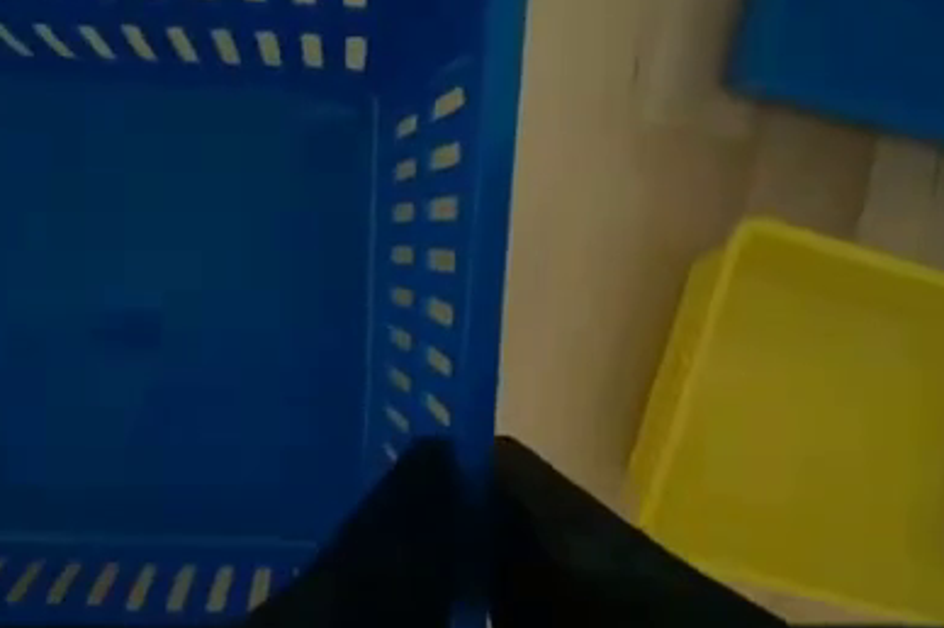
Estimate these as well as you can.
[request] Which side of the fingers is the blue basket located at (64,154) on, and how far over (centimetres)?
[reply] 8.7 cm left, roughly.
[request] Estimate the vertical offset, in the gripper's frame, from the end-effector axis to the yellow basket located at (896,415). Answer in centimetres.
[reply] You'd move 7.5 cm down.
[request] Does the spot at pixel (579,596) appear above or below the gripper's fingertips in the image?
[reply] In the image, the spot at pixel (579,596) is below the gripper's fingertips.
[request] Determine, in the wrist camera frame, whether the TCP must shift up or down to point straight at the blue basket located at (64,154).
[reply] Shift up.
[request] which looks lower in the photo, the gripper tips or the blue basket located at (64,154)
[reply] The gripper tips are lower in the photo.
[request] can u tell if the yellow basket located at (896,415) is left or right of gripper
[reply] That's right.
